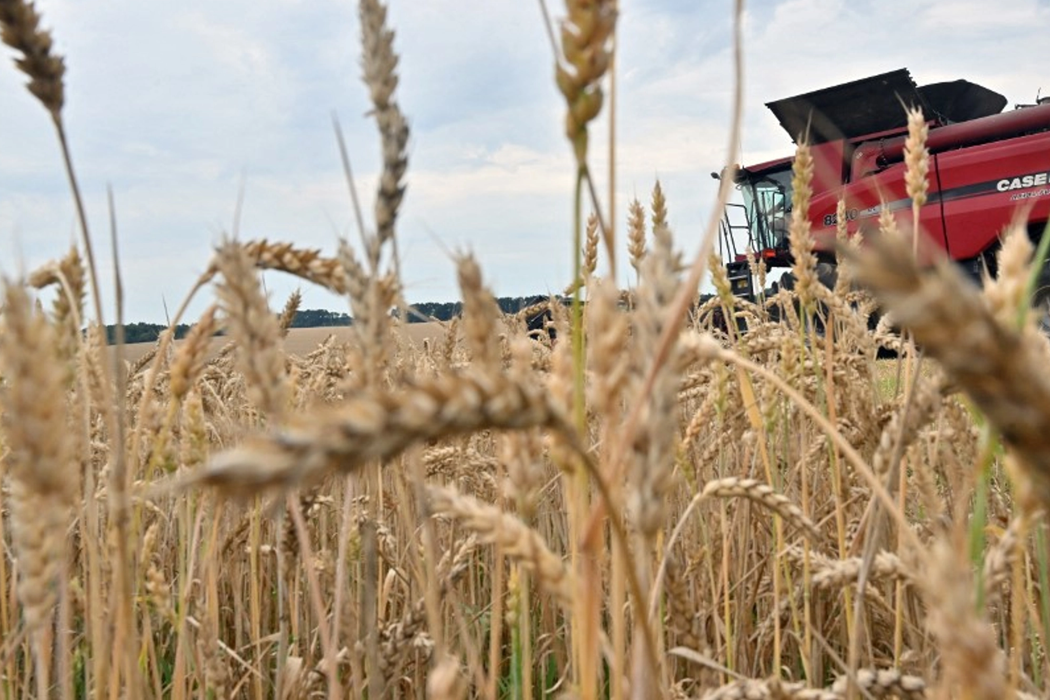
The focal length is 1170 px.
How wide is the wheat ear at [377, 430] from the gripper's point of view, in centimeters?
1.5cm

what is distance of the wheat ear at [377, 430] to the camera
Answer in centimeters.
24.8cm

